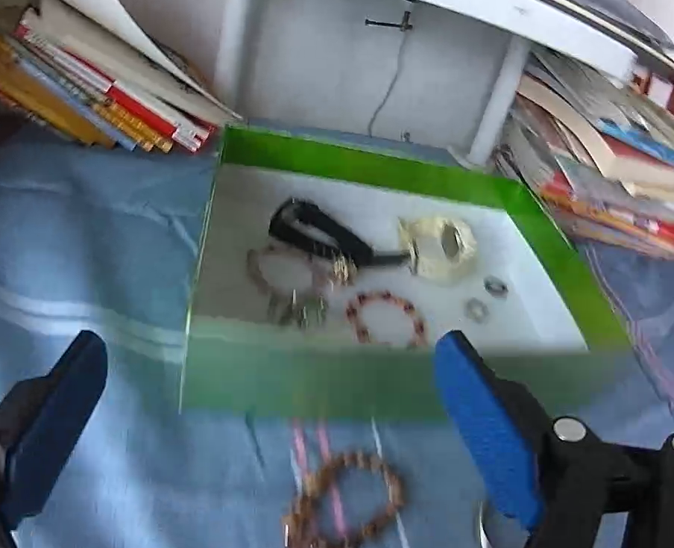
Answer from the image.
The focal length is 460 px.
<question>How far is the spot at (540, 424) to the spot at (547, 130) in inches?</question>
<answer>19</answer>
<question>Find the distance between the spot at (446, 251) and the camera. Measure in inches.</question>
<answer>15</answer>
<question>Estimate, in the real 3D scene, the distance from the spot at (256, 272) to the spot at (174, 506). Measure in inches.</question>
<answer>7</answer>
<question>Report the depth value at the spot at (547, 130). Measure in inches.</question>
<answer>19</answer>
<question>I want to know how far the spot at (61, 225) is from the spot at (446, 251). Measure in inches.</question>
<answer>12</answer>
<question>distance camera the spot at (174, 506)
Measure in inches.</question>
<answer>7</answer>
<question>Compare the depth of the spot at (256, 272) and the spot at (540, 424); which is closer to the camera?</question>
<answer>spot at (540, 424)</answer>
